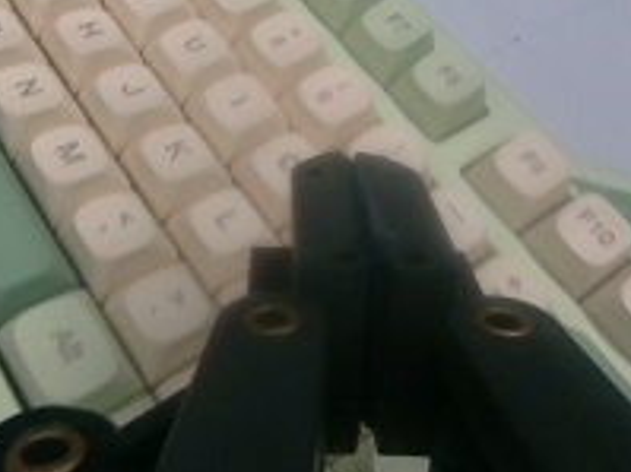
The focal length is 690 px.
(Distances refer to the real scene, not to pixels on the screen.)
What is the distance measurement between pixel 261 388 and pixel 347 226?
0.027m

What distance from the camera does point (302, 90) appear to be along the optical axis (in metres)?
0.153

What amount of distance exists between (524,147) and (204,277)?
0.251ft

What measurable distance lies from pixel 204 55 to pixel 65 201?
0.047 meters

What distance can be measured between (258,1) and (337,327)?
10.8cm

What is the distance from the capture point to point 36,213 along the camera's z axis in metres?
0.131

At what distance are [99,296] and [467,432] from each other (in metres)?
0.078

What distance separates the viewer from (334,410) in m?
0.078

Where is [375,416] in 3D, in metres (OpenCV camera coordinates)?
(0.007, 0.020, 0.079)

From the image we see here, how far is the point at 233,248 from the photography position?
13.2 centimetres

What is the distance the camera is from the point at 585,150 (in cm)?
21.6

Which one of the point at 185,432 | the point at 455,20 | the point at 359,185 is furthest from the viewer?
the point at 455,20

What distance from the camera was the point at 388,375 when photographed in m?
0.078

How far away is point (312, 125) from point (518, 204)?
0.157 ft

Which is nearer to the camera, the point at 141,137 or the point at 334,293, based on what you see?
the point at 334,293

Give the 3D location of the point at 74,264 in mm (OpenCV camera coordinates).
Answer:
(-45, 5, 129)

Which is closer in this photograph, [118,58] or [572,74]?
[118,58]

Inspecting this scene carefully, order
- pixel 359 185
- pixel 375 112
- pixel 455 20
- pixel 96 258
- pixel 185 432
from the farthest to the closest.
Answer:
1. pixel 455 20
2. pixel 375 112
3. pixel 96 258
4. pixel 359 185
5. pixel 185 432

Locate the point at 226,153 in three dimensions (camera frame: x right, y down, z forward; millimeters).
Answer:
(-19, -18, 146)

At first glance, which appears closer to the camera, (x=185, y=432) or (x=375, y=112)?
(x=185, y=432)

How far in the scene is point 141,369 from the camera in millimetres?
122

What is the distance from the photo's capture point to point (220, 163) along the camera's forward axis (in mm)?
143

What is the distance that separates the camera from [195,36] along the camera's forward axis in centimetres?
15.6
